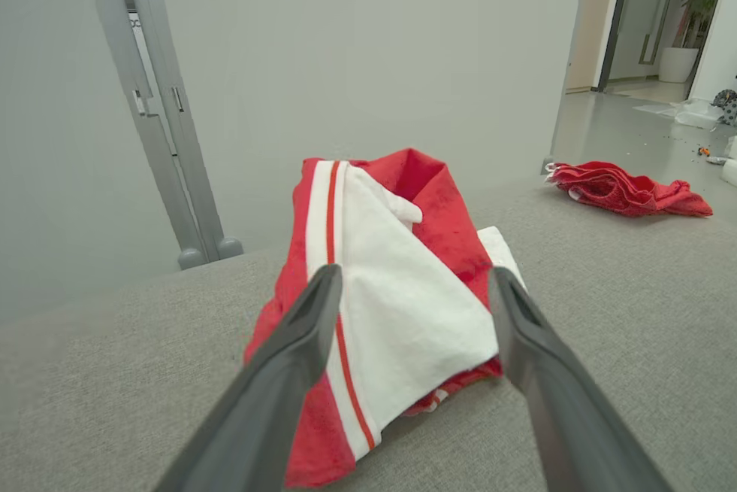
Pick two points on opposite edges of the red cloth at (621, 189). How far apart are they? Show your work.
Real size ≈ 21.3 cm
Edge pixels: (552, 173), (712, 212)
Apparent size = √((712 − 552)² + (212 − 173)²) = 165 px
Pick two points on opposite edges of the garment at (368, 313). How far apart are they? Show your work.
Real size ≈ 14.2 cm
Edge pixels: (317, 159), (401, 413)
Apparent size = √((401 − 317)² + (413 − 159)²) = 268 px
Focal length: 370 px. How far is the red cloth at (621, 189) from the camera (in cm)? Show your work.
Depth = focal length × real size ÷ apparent size = 370 × 21.3 ÷ 165 = 47.8 cm
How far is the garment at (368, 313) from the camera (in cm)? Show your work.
Depth = focal length × real size ÷ apparent size = 370 × 14.2 ÷ 268 = 19.6 cm
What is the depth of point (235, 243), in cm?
69.3
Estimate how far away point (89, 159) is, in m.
0.51
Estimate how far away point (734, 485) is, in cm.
18.7
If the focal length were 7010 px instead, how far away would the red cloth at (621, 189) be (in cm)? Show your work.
Depth = focal length × real size ÷ apparent size = 7010 × 21.3 ÷ 165 = 904.9 cm
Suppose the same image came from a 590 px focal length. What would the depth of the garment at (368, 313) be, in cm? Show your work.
Depth = focal length × real size ÷ apparent size = 590 × 14.2 ÷ 268 = 31.3 cm
